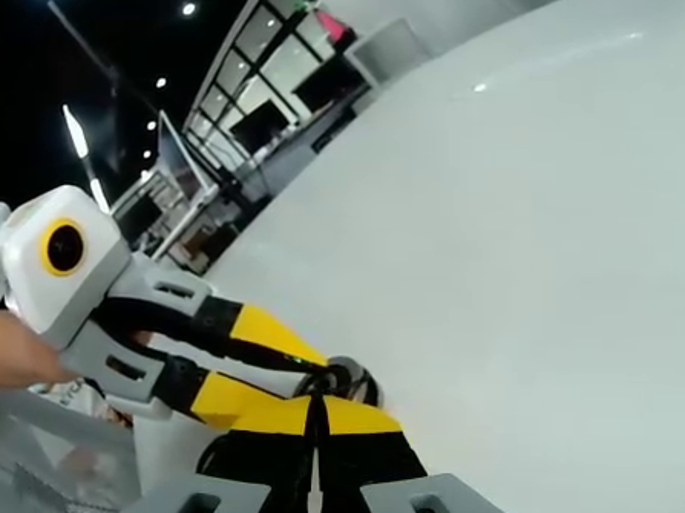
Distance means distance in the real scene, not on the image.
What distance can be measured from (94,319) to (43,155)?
3725mm

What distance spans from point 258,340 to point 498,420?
0.354ft

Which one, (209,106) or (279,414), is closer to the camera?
(279,414)

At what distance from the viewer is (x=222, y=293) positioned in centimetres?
43.4

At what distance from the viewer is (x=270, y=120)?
251.5cm

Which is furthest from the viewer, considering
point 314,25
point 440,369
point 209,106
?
point 209,106

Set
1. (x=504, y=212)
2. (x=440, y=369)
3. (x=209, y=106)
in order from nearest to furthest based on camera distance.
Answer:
1. (x=440, y=369)
2. (x=504, y=212)
3. (x=209, y=106)

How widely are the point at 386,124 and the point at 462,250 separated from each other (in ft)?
1.486

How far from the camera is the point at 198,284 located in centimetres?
16.1

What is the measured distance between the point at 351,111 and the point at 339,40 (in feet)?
1.926

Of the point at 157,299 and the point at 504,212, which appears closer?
the point at 157,299

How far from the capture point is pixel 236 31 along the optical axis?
2921 millimetres

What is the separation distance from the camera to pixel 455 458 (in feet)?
0.315

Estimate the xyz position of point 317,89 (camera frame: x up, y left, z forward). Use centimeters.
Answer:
(168.2, 22.4, 295.5)

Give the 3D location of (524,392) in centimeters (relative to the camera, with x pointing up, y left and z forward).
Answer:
(-5.1, -6.8, 9.8)

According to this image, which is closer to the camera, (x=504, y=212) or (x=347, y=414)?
(x=347, y=414)

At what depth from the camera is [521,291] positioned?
133mm

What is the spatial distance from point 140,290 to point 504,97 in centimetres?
39.0

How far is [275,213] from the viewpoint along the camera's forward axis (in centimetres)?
61.0

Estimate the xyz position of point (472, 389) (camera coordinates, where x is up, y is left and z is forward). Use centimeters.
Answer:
(-5.4, -5.3, 11.5)

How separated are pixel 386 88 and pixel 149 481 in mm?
1851

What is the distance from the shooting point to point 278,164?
2211 millimetres

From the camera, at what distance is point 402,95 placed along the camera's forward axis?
71.3cm
